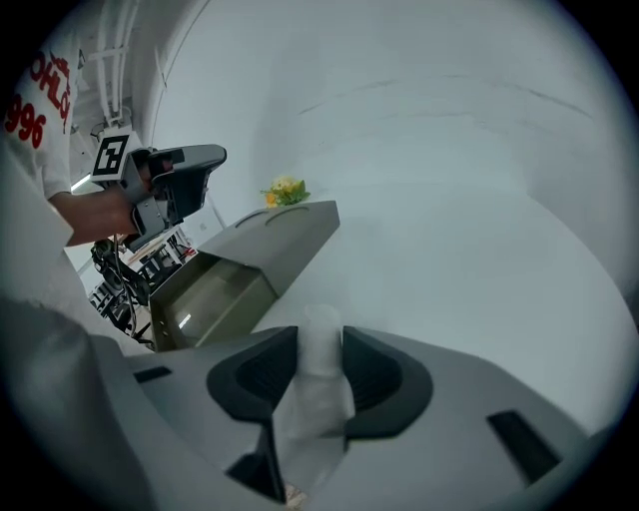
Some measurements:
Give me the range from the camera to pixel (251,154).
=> 0.595 metres
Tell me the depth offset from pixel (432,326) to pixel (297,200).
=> 0.372 metres
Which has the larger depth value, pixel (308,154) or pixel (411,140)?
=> pixel (308,154)
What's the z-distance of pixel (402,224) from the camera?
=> 0.251 metres
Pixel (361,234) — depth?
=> 0.263 metres
